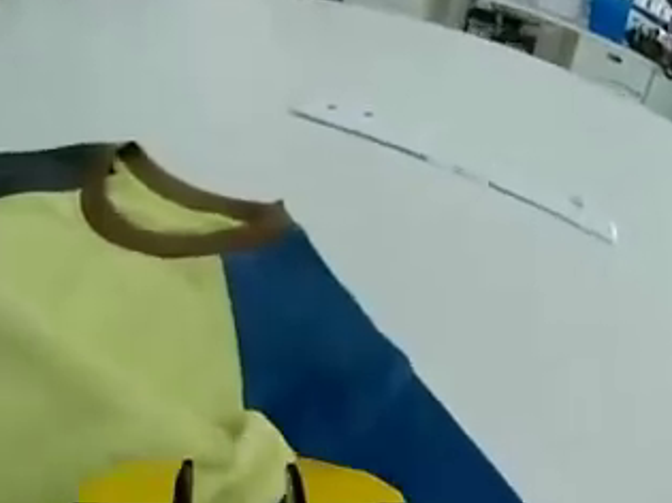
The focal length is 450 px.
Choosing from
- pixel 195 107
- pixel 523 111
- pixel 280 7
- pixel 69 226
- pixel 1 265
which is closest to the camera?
pixel 1 265

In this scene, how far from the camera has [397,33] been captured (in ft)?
2.28

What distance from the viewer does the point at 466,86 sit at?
52.4cm

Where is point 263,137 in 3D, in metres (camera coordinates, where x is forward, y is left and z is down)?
(0.347, 0.055, -0.091)

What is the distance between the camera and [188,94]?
0.40m

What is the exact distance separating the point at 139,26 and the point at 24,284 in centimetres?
58.0

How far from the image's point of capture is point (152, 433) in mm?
144

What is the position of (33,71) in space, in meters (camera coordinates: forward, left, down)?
(0.444, 0.369, -0.237)

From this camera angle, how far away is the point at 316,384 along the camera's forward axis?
182mm

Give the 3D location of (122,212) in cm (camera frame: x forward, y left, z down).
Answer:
(24.6, 12.5, -2.4)

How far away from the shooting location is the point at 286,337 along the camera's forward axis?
198 mm

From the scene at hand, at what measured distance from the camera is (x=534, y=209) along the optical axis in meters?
0.32

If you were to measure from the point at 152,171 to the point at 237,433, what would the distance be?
19.2 cm

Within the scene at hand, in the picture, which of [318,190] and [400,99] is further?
[400,99]

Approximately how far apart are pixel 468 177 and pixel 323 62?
0.27 metres

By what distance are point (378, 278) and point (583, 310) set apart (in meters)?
0.13

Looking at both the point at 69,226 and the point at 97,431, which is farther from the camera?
the point at 69,226

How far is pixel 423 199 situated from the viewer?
309mm

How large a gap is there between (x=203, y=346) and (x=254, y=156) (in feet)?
0.58

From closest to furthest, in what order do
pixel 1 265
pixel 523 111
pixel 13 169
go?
1. pixel 1 265
2. pixel 13 169
3. pixel 523 111

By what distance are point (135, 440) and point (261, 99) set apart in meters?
0.34

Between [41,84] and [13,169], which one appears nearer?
[13,169]

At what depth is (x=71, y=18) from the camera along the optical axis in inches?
26.55
